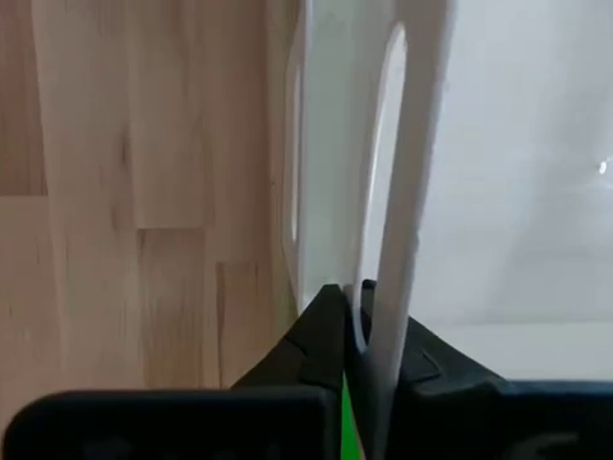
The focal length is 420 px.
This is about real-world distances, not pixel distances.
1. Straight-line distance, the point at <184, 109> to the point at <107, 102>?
approx 0.040 m
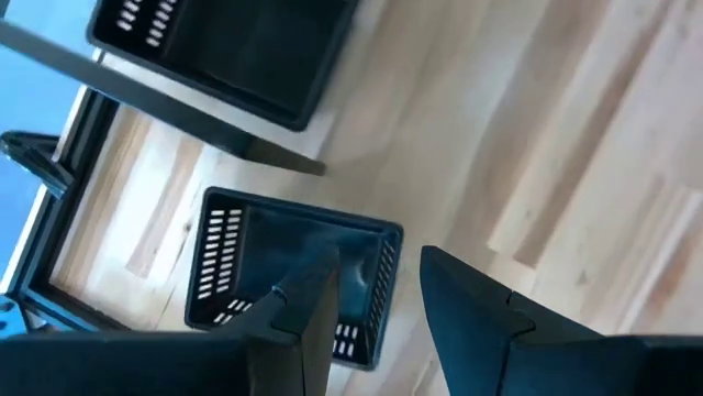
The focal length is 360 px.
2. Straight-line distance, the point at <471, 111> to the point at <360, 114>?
approx 0.094 m
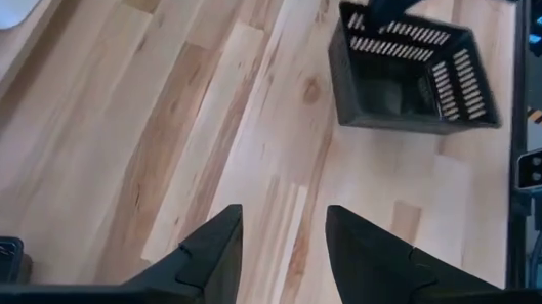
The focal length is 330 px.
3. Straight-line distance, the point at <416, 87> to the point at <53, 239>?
approx 0.417 m
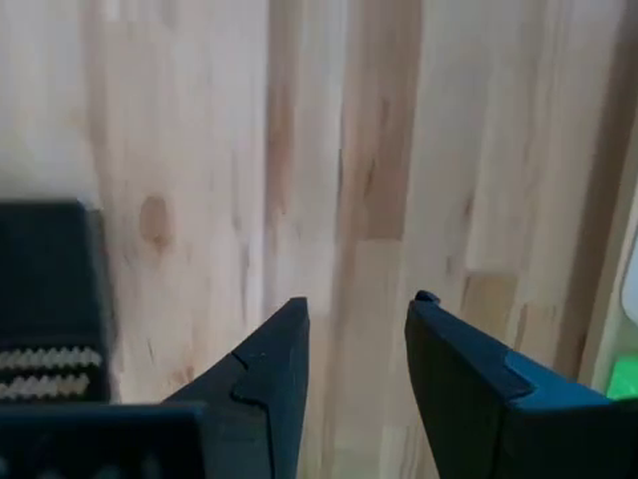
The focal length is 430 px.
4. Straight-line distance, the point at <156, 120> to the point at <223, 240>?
approx 0.079 m
